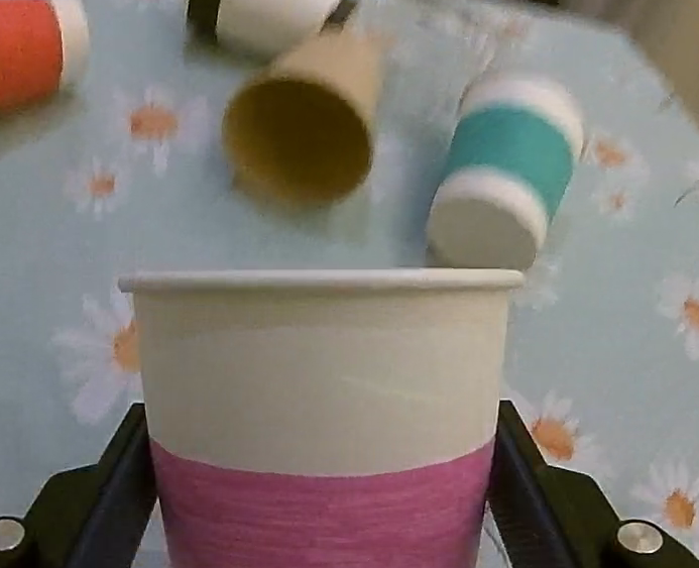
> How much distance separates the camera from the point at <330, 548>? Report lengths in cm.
About 8.3 centimetres
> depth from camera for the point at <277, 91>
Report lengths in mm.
About 266 millimetres
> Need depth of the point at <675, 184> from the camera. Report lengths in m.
About 0.414 metres
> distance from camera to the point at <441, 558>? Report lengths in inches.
About 3.6 inches
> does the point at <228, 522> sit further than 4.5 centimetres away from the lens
Yes
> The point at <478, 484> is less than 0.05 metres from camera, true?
No
